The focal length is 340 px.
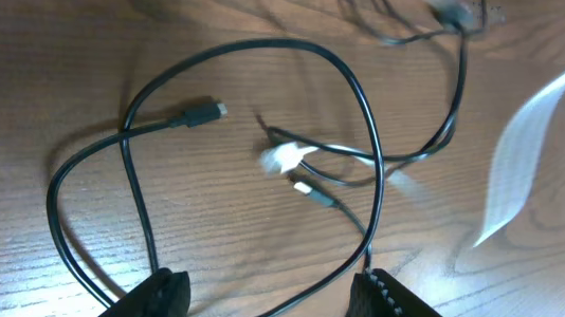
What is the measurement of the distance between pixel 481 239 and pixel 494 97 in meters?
0.155

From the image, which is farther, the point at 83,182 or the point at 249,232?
the point at 249,232

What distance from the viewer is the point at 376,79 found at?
28.5 centimetres

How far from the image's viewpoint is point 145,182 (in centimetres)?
19.1

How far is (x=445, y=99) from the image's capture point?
1.102 ft

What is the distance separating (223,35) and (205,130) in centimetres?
6.1

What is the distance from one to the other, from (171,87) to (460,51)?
0.952 ft

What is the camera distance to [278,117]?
237 millimetres

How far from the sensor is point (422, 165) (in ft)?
1.045

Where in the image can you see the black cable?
(270, 42)

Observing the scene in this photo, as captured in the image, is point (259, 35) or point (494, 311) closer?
point (259, 35)

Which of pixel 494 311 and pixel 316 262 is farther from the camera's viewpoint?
pixel 494 311

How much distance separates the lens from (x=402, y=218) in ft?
1.003

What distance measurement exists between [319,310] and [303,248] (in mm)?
52

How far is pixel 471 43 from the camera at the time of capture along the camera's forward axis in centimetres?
35.6

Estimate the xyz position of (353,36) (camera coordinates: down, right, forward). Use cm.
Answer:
(-9.5, 5.5, 27.2)

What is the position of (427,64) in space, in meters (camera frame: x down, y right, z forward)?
(-0.086, 0.133, 0.320)

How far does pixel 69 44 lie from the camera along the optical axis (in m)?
0.170
